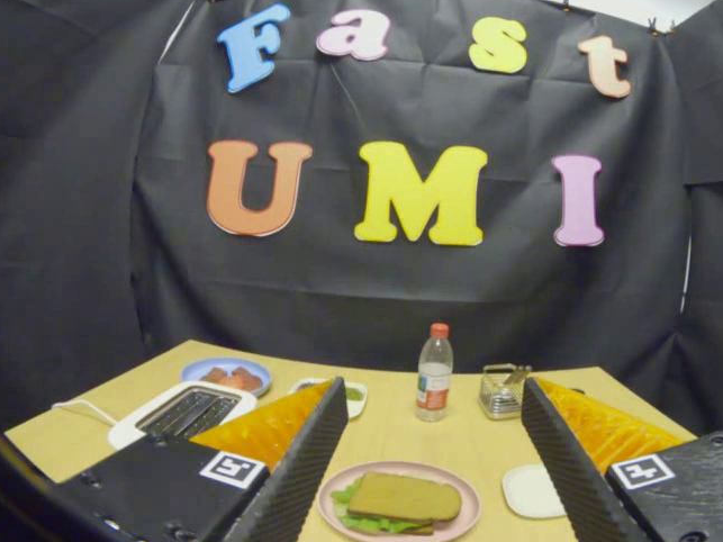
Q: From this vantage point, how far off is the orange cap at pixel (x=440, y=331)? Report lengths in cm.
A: roughly 62.3 centimetres
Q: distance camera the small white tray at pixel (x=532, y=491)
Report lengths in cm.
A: roughly 38.7 centimetres
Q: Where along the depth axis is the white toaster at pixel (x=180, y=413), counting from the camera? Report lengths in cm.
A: roughly 37.0 centimetres
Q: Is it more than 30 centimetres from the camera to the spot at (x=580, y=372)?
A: yes
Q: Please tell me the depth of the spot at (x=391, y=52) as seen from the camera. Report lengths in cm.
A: roughly 92.6 centimetres
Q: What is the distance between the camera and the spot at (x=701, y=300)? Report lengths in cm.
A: roughly 72.4 centimetres
